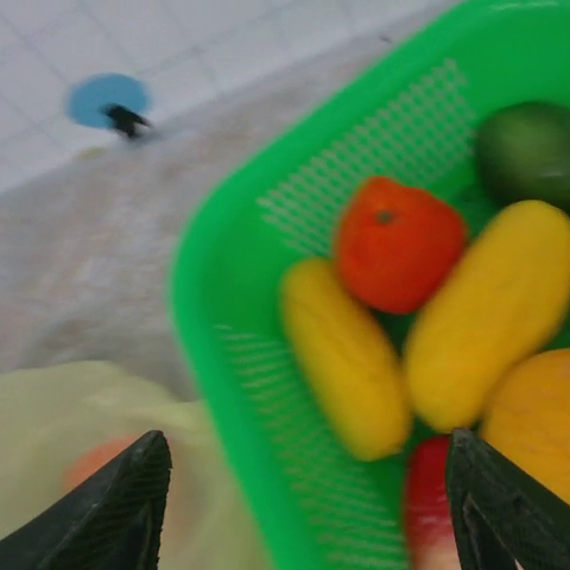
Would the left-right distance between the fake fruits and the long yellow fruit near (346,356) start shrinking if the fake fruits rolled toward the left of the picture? Yes.
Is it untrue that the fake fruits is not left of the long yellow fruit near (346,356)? No.
